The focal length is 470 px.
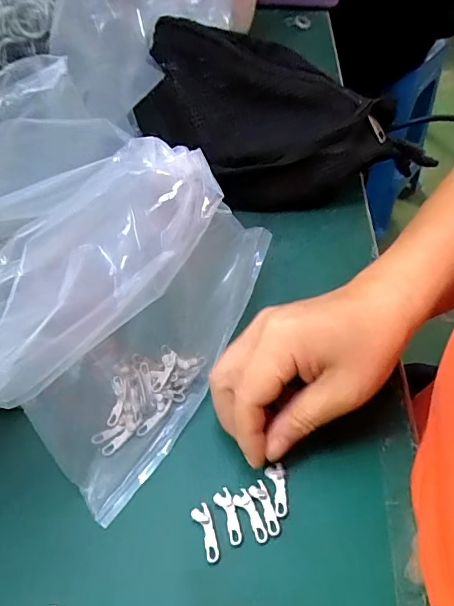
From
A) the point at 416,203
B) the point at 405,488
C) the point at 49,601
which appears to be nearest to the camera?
the point at 49,601

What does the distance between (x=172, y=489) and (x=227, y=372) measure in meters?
0.073

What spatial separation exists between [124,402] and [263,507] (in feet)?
0.348

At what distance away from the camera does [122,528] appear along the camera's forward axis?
0.834ft

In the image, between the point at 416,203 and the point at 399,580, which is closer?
the point at 399,580

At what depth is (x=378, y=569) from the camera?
23.8 centimetres

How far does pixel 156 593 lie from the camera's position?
234 millimetres

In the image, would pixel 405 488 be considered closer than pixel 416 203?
Yes

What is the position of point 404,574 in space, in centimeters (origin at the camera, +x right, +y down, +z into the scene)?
(9.0, 13.8, 23.8)

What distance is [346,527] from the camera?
25.1cm

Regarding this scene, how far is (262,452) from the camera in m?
0.255

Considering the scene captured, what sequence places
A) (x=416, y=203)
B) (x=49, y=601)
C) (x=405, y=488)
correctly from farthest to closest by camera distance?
1. (x=416, y=203)
2. (x=405, y=488)
3. (x=49, y=601)

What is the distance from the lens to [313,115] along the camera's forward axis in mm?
396

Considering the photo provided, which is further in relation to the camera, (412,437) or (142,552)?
(412,437)

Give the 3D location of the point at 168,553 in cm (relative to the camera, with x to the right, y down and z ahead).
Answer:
(-3.1, 13.1, 24.5)

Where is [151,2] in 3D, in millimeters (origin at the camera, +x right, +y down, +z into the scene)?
(-75, -297, 465)

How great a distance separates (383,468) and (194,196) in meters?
0.188

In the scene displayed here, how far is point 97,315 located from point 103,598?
0.141 m

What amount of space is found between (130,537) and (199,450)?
58 mm

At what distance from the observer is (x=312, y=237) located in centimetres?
39.8

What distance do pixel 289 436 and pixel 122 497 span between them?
101 mm

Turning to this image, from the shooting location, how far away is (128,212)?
242mm

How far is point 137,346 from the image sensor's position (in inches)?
12.16
